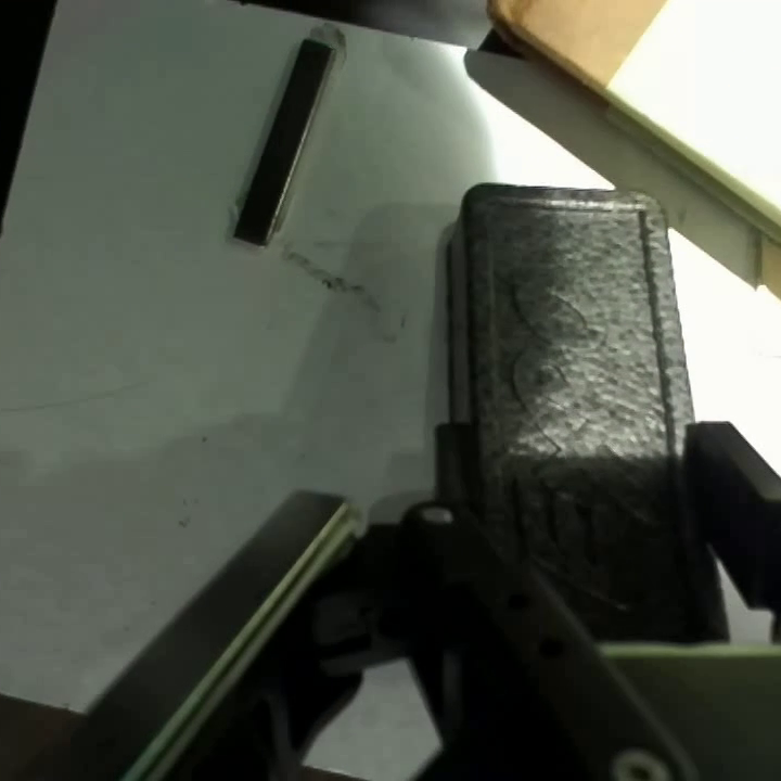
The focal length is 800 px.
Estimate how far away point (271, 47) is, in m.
0.217
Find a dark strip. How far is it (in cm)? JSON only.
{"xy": [287, 140], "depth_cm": 21.6}
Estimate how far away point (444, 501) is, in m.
0.128
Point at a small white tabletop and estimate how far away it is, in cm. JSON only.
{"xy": [117, 435], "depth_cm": 22.3}
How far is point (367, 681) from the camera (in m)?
0.197
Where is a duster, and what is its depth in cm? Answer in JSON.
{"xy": [571, 314], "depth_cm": 18.0}
